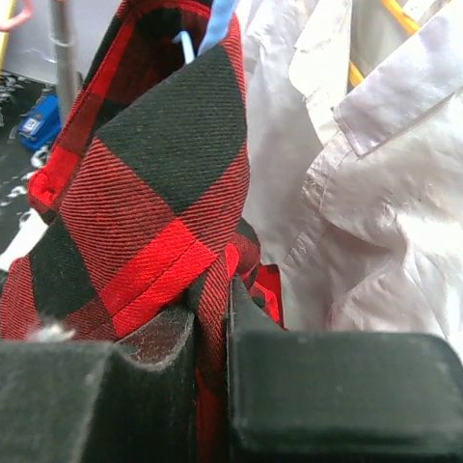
### In this image, how far are the gripper's fingertips from the plaid cloth at pixel <158, 164>? Report lengths in metres. Just the number.
0.067

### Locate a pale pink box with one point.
Not in view

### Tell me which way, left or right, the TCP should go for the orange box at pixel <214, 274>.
Not in this picture

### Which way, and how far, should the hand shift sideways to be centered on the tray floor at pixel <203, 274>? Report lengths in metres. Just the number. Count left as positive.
No tray floor in view

